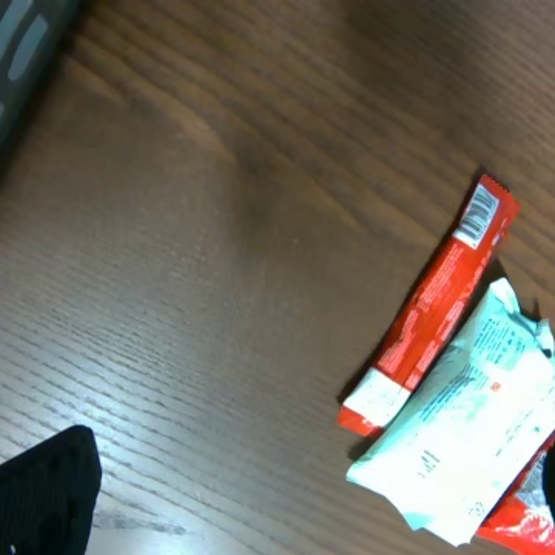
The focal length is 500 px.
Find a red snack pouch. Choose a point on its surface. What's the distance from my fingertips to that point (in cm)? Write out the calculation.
Where the fingertips would meet: at (313, 456), depth ≈ 9.5 cm
Red snack pouch: at (432, 310), depth ≈ 26.8 cm
Forward = object depth - fingertip depth = 26.8 - 9.5 = 17.3 cm
Right of the fingertips ≈ 6.2 cm
Down from the fingertips ≈ -1.7 cm
Total distance = sqrt(forward^2 + right^2 + down^2) = sqrt(17.3^2 + 6.2^2 + (-1.7)^2) = 18.5 cm
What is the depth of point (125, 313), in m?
0.249
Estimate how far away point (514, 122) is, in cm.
28.2
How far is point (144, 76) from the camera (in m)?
0.244
